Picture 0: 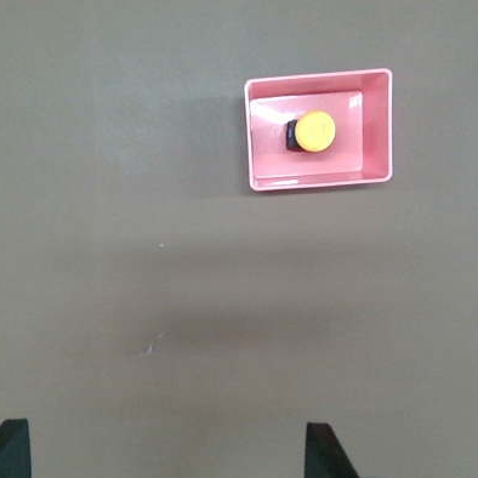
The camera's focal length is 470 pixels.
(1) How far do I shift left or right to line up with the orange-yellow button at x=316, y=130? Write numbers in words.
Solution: five inches right
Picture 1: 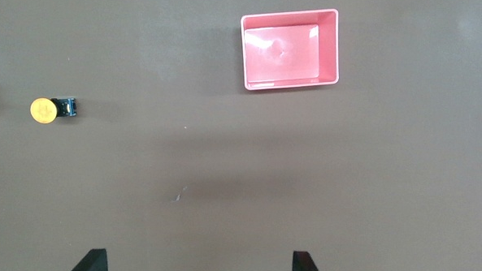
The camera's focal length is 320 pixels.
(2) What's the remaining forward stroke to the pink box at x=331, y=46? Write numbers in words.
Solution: fourteen inches
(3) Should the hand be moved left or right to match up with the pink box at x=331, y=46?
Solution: right
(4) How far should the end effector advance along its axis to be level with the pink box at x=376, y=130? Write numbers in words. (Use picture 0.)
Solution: fourteen inches
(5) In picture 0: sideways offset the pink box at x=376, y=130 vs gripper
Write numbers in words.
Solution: eight inches right
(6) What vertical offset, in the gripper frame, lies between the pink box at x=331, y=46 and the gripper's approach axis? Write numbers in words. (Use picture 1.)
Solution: seven inches up
